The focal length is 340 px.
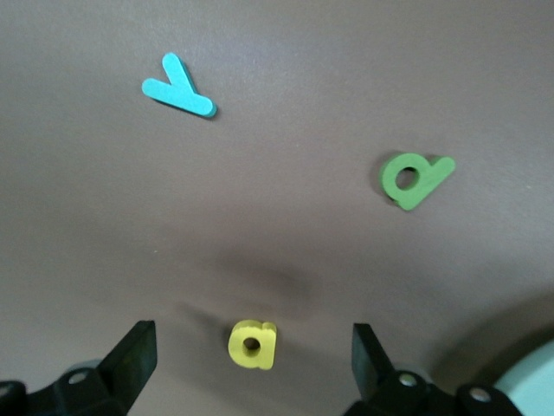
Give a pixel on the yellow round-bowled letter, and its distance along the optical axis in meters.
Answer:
(253, 344), 0.186 meters

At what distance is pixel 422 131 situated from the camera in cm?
16.2

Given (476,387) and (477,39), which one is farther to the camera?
(477,39)

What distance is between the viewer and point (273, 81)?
0.529ft

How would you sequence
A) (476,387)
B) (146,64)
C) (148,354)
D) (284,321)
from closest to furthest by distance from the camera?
(476,387) < (148,354) < (146,64) < (284,321)

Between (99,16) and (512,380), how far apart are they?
0.860 feet

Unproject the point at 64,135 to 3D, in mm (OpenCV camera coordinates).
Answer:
(-110, -38, 170)

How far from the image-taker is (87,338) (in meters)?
0.190

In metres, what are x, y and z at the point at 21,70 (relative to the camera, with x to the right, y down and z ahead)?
(-0.128, -0.069, 0.165)

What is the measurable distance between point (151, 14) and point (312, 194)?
0.116m

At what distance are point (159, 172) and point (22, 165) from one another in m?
0.073

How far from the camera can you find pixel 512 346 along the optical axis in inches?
7.00

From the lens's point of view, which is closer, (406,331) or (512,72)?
(512,72)

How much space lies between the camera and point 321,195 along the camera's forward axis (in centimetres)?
17.0

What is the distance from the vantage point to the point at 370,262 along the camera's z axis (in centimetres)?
17.5

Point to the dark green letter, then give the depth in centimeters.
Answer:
(415, 180), 16.2 centimeters

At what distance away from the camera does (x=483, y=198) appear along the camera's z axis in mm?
167

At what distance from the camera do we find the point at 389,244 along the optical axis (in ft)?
0.566

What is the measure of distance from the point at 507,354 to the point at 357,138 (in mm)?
142
